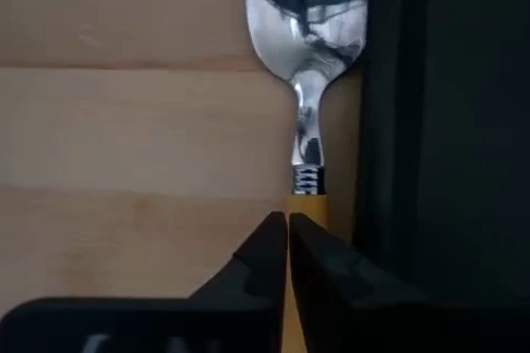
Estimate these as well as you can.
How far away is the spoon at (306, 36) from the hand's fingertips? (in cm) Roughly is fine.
The gap is 7cm.
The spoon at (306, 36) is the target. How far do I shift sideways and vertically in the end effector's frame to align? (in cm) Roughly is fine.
Go 1cm to the right and 6cm up.
